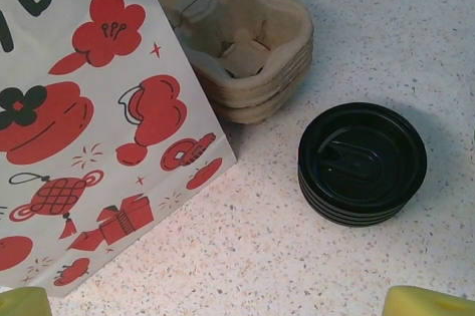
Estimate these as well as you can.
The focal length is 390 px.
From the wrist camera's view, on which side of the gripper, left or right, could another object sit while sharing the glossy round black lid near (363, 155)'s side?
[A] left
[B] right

[B] right

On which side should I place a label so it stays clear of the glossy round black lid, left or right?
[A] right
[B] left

[B] left

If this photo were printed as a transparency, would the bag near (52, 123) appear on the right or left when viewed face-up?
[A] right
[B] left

[B] left

